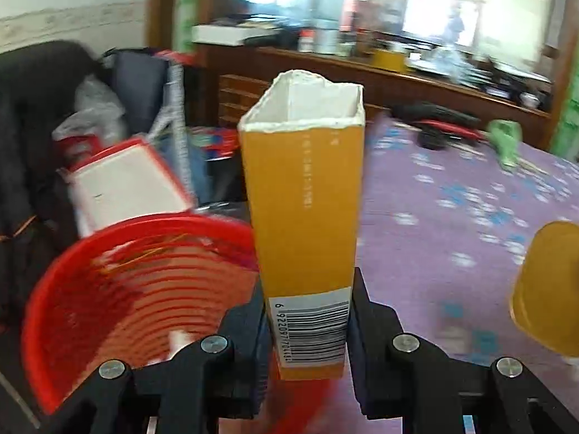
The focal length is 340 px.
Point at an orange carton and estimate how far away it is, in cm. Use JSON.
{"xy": [304, 131], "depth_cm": 6.1}
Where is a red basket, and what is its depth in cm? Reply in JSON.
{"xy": [150, 277], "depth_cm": 26.7}
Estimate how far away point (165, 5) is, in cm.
114.4
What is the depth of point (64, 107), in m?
0.800
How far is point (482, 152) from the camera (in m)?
0.662
